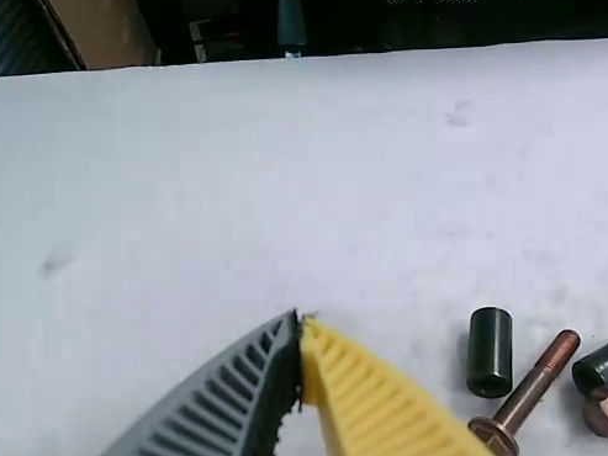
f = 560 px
(1) If you measured from the camera, how much farther would point x=253, y=132 be than point x=596, y=268?
Solution: Approximately 10.9 centimetres.
(2) Can you estimate how far point x=371, y=329 is from point x=384, y=245?
Solution: Approximately 5.3 centimetres.
(3) Point x=47, y=111 or point x=475, y=300: which one is farther away from the camera?
Solution: Point x=47, y=111.
(4) Relative to the camera, is point x=371, y=329 farther off than point x=96, y=169?
Solution: No.
(5) Range to point x=384, y=245?
Solution: Approximately 28.3 centimetres.
